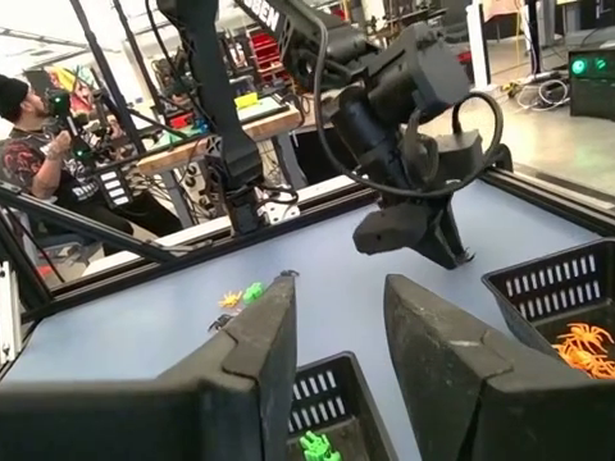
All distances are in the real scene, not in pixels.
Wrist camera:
**Question:** What distance separates the point at <568, 54> from the point at <527, 310>? Tell me briefly.
**Answer:** Around 349 cm.

**Question:** If you stretched a string from the point at <178, 142> straight to the point at <537, 140>, how long would it be? Tell me briefly.
**Answer:** Estimated: 243 cm.

**Question:** Which of these two is further from the camera: the point at <432, 172>, the point at <178, 142>? Tell me briefly.
**Answer:** That would be the point at <178, 142>.

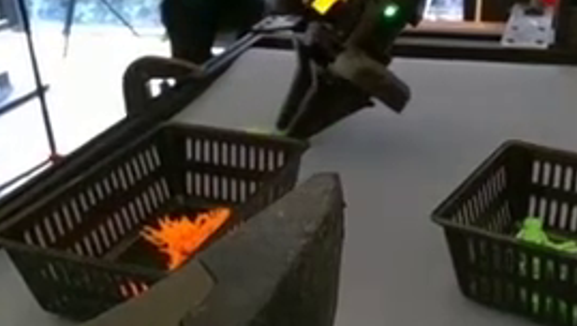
**Question:** What distance separates the point at <74, 129> from the point at <116, 48>? Tell me briefly.
**Answer:** Around 98 cm.

**Question:** If you stretched a string from the point at <181, 48> straight to the point at <309, 71>, how long would it be? Tell me briefly.
**Answer:** Estimated: 232 cm.

**Question:** Which of these two is further from the camera: the point at <116, 48>, the point at <309, 71>? Tell me briefly.
**Answer:** That would be the point at <116, 48>.

